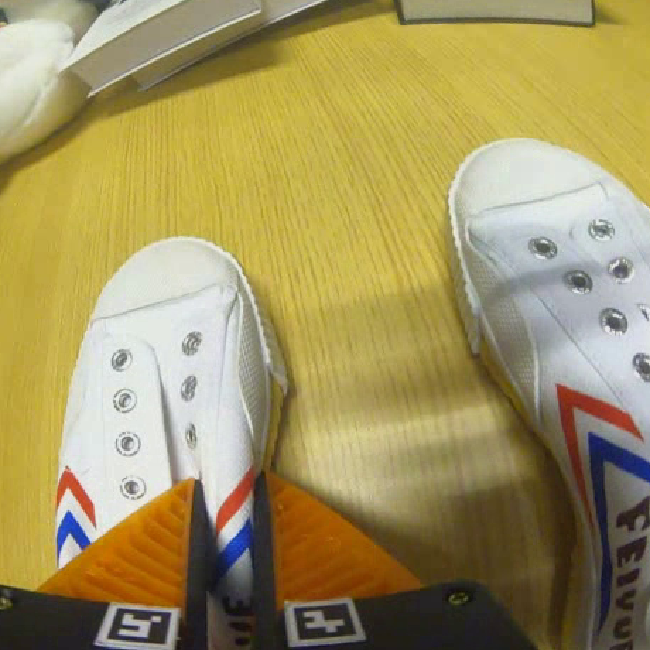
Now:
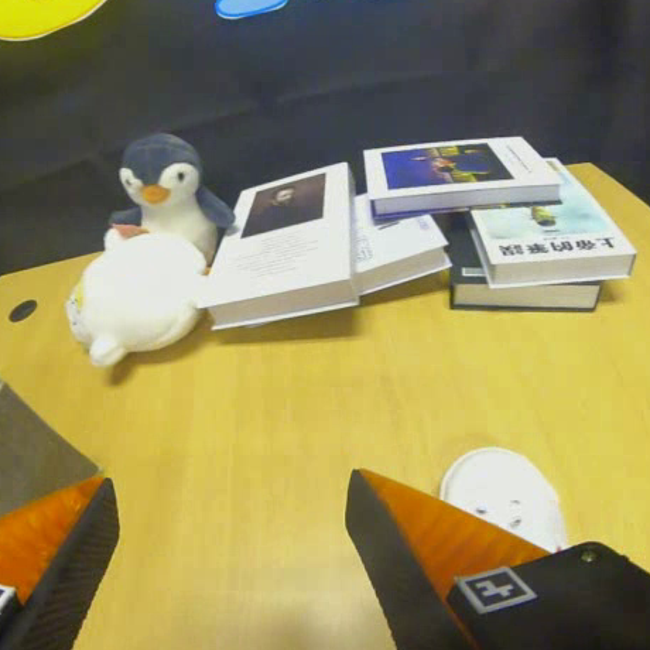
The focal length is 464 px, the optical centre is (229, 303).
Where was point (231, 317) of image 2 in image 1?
[107, 72]
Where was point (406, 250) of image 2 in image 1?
out of view
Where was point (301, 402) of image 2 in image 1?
[208, 147]
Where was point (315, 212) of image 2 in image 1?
out of view
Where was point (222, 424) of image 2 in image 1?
[105, 200]
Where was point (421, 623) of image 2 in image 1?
on the gripper
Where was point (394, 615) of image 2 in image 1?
on the gripper
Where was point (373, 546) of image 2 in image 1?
on the gripper
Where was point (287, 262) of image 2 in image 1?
out of view
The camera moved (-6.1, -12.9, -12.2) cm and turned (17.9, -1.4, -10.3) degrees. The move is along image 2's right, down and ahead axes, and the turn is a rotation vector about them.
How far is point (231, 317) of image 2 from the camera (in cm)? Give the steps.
Same point in image 1: (107, 72)
Lens distortion: too large to triangulate
Depth by eye ~ 48.6 cm
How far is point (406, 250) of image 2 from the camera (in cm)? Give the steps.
Same point in image 1: out of view, so can't triangulate
Depth by eye ~ 46.5 cm
